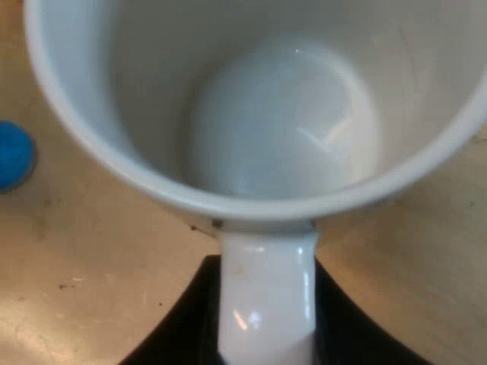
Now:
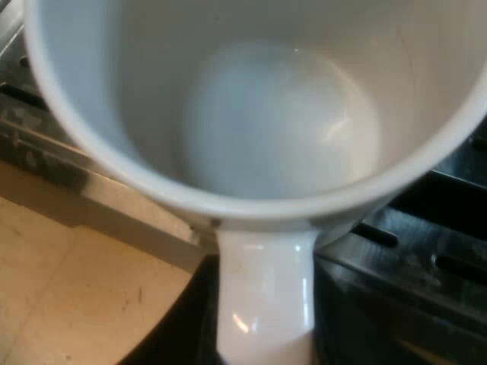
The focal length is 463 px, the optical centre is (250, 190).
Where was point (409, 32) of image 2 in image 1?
out of view
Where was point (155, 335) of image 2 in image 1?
on the gripper
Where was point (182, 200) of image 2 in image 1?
moved
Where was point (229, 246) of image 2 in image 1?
moved
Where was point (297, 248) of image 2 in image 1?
moved
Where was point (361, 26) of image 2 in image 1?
out of view
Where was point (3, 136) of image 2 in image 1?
out of view
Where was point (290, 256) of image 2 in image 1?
moved
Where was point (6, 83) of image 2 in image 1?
out of view
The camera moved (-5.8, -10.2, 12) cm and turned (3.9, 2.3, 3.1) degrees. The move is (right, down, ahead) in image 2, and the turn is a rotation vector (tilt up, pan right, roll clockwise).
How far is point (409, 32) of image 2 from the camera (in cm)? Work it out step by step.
In image 1: out of view, so can't triangulate
Depth by eye ≈ 12.4 cm
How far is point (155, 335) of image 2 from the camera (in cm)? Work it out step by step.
In image 1: it moves with the camera, so can't triangulate
Depth by eye ≈ 7.3 cm
